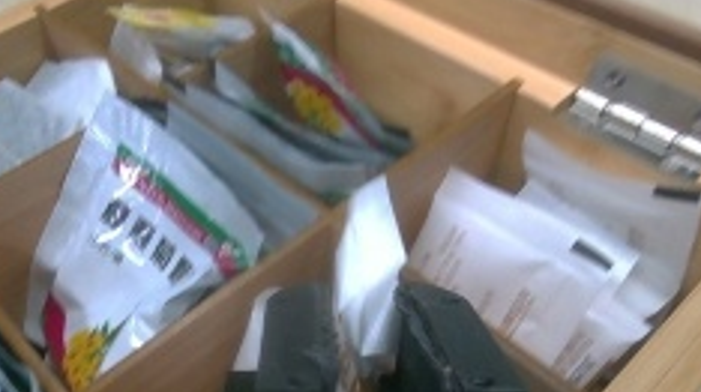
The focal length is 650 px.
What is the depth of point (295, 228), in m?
0.151
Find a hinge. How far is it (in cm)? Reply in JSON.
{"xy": [666, 124], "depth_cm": 16.1}
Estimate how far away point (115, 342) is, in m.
0.151
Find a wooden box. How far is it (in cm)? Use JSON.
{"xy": [471, 79], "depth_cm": 18.4}
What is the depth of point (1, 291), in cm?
18.1
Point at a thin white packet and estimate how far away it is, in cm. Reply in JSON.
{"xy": [648, 213], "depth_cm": 16.0}
